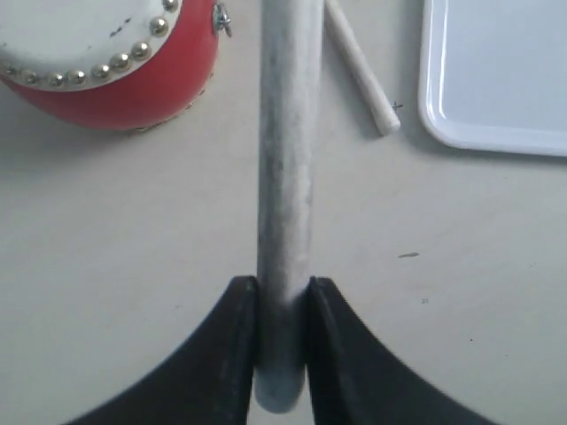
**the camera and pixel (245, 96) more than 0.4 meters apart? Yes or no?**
No.

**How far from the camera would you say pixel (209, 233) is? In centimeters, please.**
30.7 centimeters.

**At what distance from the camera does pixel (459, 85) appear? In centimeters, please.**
30.7 centimeters.

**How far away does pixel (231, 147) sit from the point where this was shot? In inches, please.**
12.3 inches.

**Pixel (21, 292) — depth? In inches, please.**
12.1 inches.

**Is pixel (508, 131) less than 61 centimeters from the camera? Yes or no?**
Yes.

